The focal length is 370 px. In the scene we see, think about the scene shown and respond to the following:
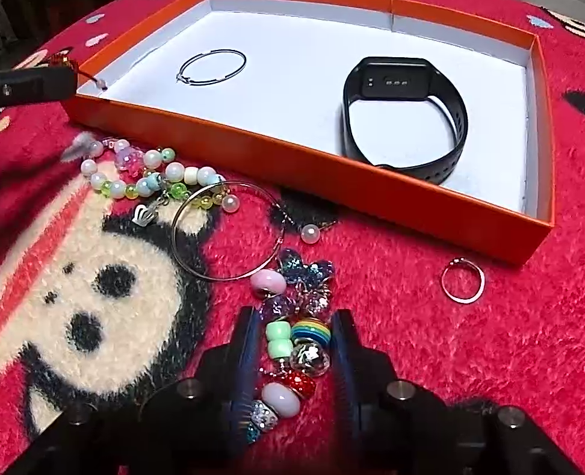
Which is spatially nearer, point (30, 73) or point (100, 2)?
point (30, 73)

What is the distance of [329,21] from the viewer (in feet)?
0.892

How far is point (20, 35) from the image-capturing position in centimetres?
296.2

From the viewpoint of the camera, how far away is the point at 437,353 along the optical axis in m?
0.120

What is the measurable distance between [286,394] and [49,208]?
0.557 feet

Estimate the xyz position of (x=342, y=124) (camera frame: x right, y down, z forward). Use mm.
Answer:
(27, -61, 192)

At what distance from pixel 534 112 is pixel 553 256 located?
0.094 meters

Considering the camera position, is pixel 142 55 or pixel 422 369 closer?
pixel 422 369

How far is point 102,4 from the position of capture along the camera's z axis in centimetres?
229.6

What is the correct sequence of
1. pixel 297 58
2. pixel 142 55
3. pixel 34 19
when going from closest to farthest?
1. pixel 297 58
2. pixel 142 55
3. pixel 34 19

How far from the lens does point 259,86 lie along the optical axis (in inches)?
8.70

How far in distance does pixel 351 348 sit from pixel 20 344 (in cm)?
14.6

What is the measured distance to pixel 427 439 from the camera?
6.2 cm

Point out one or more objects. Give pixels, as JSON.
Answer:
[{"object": "multicoloured bead bracelet", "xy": [293, 347]}]

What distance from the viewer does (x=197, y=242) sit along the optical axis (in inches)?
6.14

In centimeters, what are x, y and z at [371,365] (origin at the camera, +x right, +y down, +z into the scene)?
(2.0, 3.3, 9.1)

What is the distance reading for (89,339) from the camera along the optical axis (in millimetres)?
132

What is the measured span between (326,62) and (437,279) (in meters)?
0.168
